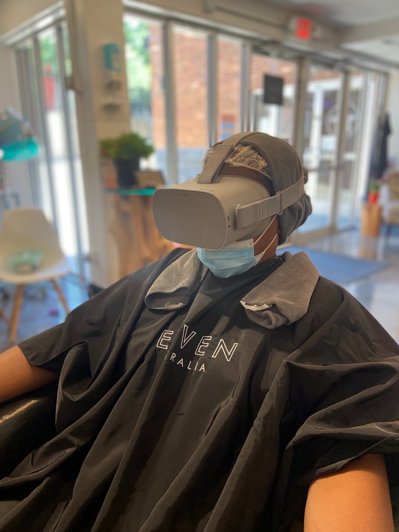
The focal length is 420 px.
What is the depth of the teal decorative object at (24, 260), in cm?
293.2
